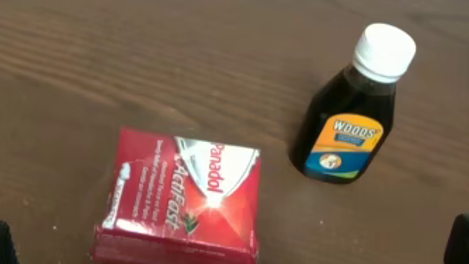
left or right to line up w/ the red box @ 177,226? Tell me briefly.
Left for the red box.

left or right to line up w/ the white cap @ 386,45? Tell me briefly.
Right for the white cap @ 386,45.

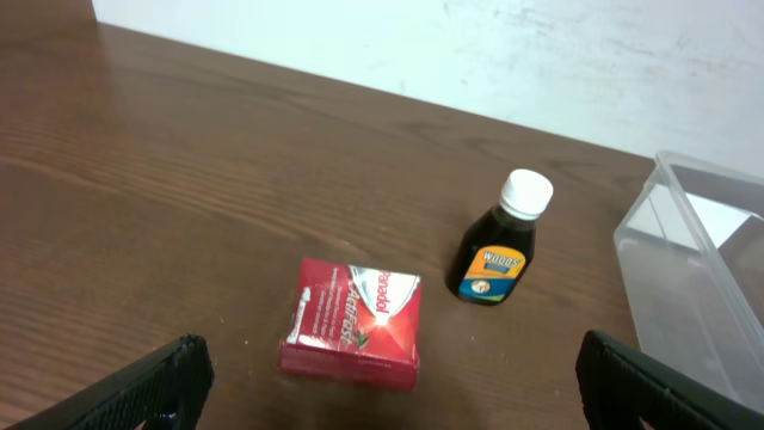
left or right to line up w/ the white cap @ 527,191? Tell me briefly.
Right for the white cap @ 527,191.

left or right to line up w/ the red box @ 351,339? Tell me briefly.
Left for the red box.

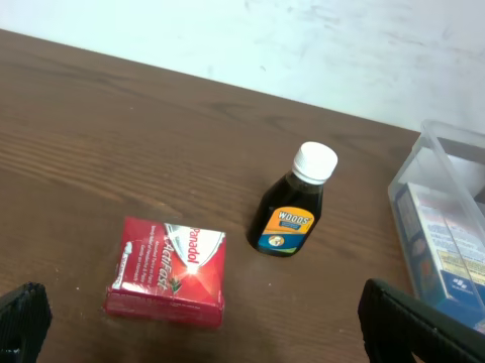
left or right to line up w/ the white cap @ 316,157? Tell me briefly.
Right for the white cap @ 316,157.

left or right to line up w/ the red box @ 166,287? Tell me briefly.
Left for the red box.

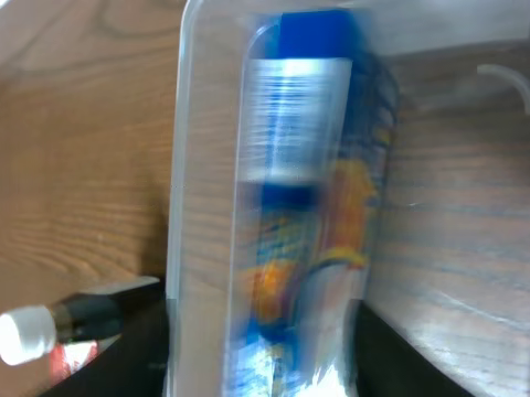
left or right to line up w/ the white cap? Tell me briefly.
Left for the white cap.

